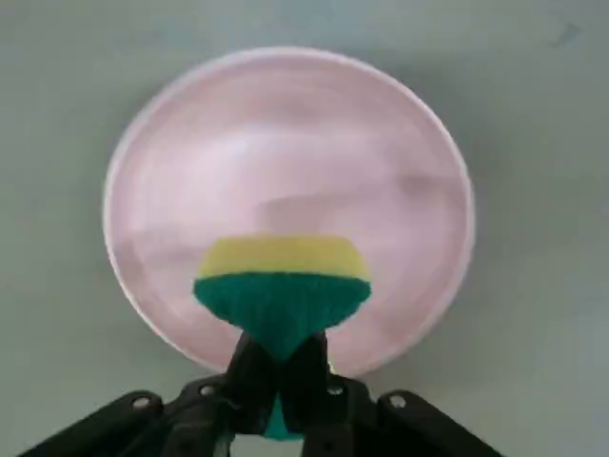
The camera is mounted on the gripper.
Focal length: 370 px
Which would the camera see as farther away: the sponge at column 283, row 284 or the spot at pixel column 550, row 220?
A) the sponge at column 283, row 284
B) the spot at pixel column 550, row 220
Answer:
B
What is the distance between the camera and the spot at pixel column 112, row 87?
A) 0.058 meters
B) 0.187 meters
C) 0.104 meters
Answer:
B
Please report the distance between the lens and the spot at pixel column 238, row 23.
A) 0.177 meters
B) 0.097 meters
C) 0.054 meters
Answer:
A
